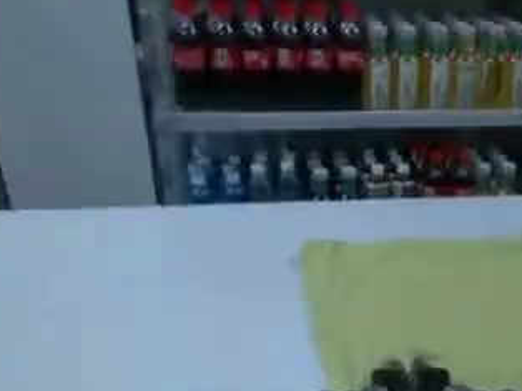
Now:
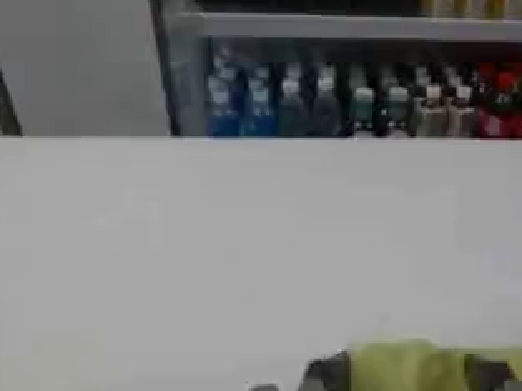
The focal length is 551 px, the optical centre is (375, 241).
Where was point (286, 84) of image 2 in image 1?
[254, 167]
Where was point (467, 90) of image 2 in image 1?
[406, 167]
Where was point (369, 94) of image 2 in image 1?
[325, 173]
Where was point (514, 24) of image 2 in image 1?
[440, 113]
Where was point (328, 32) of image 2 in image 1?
[287, 125]
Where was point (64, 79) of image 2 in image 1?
[56, 169]
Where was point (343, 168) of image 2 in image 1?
[288, 220]
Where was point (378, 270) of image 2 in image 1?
[305, 274]
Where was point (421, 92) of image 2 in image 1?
[368, 169]
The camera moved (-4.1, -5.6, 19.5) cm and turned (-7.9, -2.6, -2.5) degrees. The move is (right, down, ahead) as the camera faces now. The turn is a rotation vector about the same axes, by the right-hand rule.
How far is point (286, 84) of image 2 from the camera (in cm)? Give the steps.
Match in image 1: (254, 167)
Lens distortion: small
Corrected for the turn = (254, 167) rotated by (7.9, 2.6, 2.5) degrees = (282, 84)
Shift in x = 282 − 286 = -4 px, too small to triangulate
Estimated depth ≈ 109.1 cm
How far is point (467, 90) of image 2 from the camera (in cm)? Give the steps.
Match in image 1: (406, 167)
Lens distortion: small
Corrected for the turn = (406, 167) rotated by (7.9, 2.6, 2.5) degrees = (437, 89)
Shift in x = 437 − 467 = -30 px
Pixels from centre = 437 − 375 = 62 px
Depth = (focal length × move right − pixels from centre × move ahead) ÷ shift = (551 × (-4.1) − 62 × 19.5) ÷ (-30) = (-2259.1 − 1209) ÷ (-30) = -3468.1 ÷ (-30) = 115.6 cm
